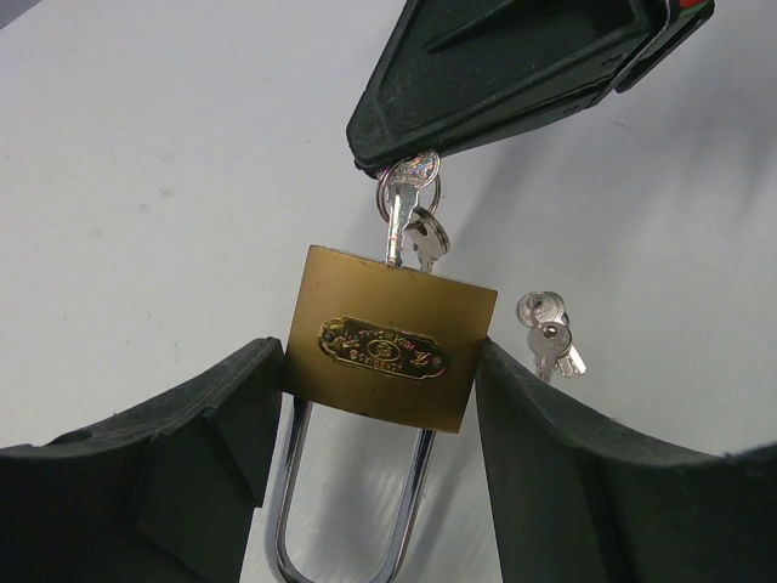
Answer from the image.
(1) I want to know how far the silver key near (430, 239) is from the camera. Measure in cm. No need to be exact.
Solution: About 15 cm
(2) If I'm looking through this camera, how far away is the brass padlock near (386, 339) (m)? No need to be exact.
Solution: About 0.14 m
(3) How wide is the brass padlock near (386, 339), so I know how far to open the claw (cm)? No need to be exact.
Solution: About 6 cm
